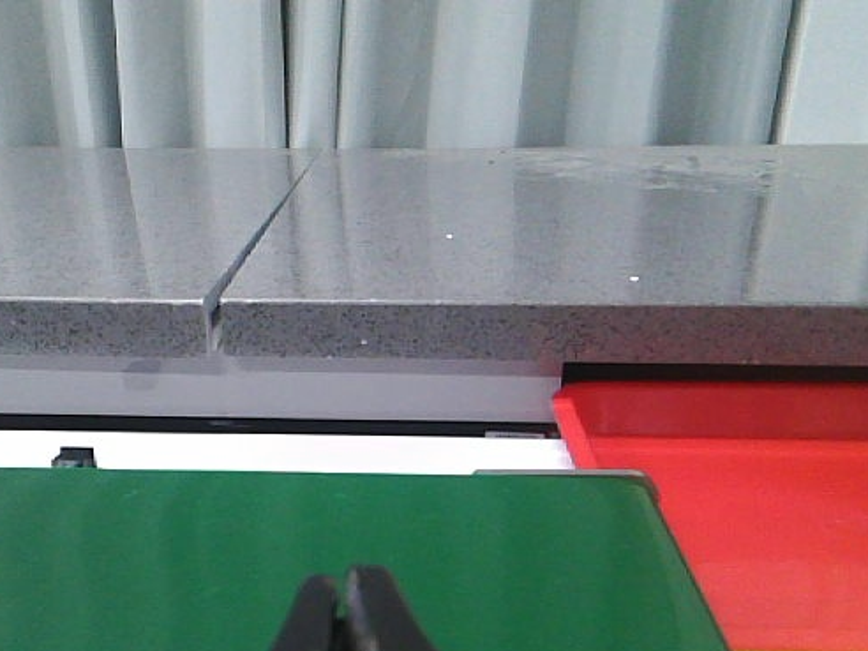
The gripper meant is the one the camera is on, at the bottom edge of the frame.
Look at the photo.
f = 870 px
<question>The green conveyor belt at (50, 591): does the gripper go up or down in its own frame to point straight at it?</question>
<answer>Down.</answer>
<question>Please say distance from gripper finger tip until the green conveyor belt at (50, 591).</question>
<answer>0.232 m.</answer>
